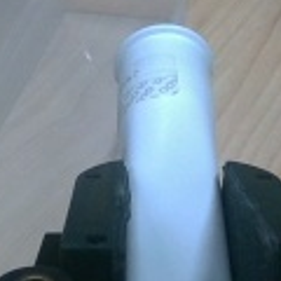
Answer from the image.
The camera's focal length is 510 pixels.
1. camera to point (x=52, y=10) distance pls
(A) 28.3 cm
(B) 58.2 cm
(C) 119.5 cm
A
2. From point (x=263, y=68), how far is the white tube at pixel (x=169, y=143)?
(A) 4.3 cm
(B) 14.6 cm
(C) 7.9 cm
B
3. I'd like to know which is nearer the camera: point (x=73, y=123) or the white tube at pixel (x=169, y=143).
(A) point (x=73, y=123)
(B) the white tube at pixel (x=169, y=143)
B
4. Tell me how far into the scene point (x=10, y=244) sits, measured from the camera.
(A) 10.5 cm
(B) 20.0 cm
B
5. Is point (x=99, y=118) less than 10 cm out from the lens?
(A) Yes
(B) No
B
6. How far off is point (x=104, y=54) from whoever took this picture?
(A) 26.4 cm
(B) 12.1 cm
A
